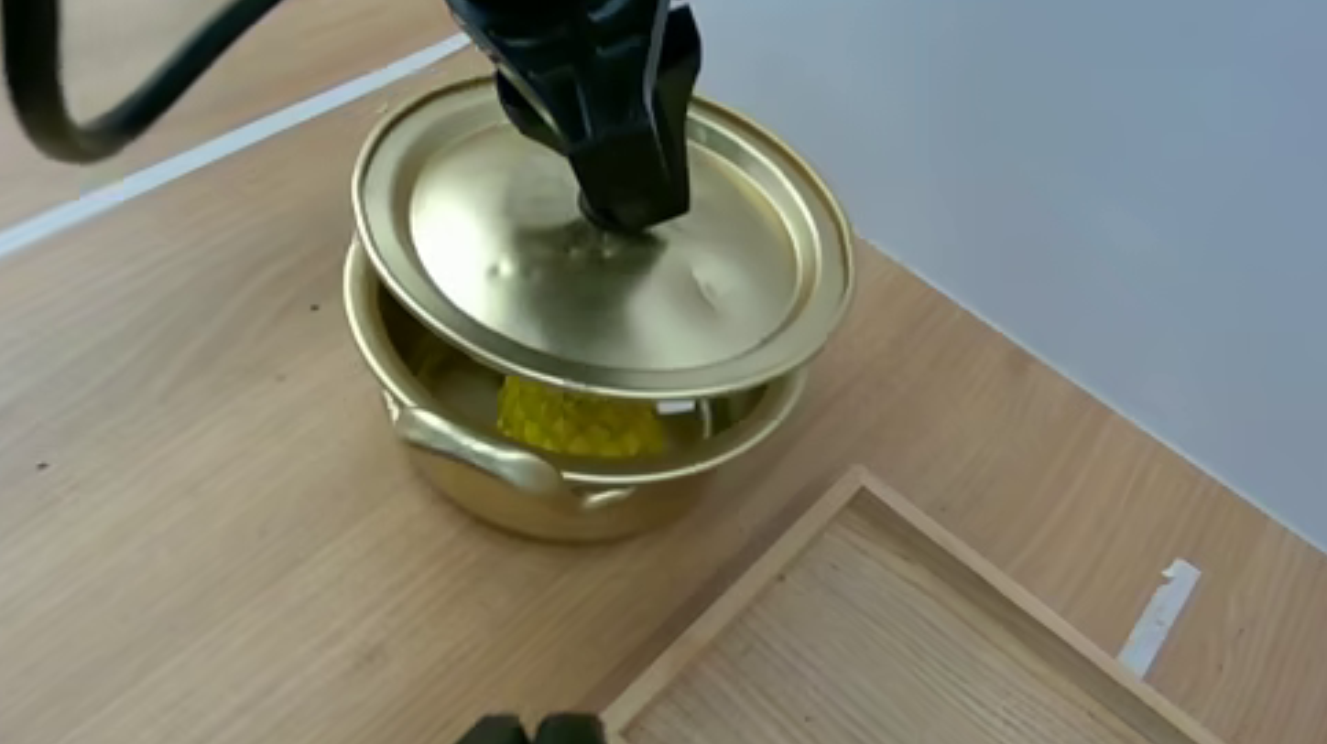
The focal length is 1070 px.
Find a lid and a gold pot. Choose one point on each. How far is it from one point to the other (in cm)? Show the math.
Lid: at (715, 300), depth ≈ 35.3 cm
Gold pot: at (625, 492), depth ≈ 34.2 cm
Difference across the image ≈ 7.0 cm
Depth difference = 35.3 - 34.2 = 1.1 cm
Distance = √(difference across the image² + depth difference²) = √(7.0² + 1.1²) = 7.1 cm
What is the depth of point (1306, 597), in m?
0.456
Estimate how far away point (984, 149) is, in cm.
47.5
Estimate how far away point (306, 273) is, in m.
0.455
